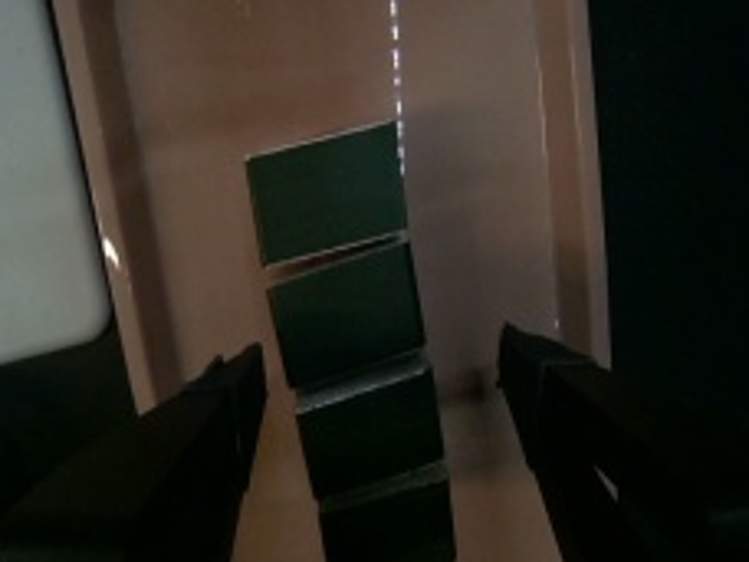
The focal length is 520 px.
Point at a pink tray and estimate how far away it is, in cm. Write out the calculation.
Pixel: (165, 80)
Opposite edges: (119, 311), (601, 276)
Size in pixels = √((601 − 119)² + (311 − 276)²) = 483 px
Actual size ≈ 15.7 cm
Distance = focal length × actual size ÷ size in pixels = 520 × 15.7 ÷ 483 = 16.9 cm
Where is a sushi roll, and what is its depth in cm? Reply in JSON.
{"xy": [356, 343], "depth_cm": 12.5}
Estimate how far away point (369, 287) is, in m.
0.124
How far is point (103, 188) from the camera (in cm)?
15.6
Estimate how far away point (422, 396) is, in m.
0.126
